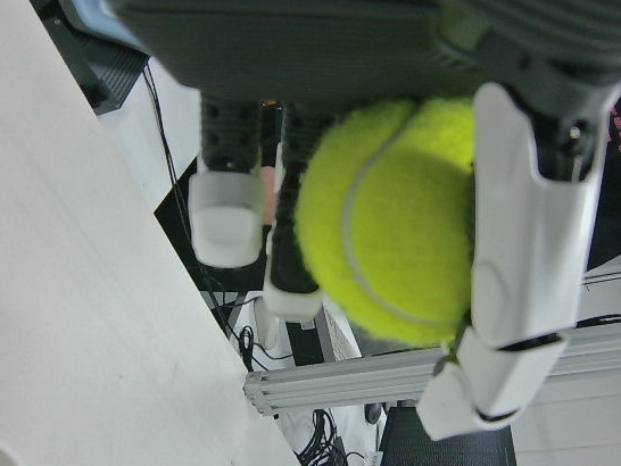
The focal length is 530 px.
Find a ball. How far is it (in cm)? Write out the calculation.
Position in the image: (392, 224)
Edges: (382, 338), (385, 102)
Size in pixels = sqrt((385 - 382)^2 + (338 - 102)^2) = 236 px
True size: about 5.1 cm
Distance = focal length * true size / size in pixels = 530 * 5.1 / 236 = 11.5 cm
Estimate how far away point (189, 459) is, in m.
0.543
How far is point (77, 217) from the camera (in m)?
0.453
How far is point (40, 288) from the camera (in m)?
0.406
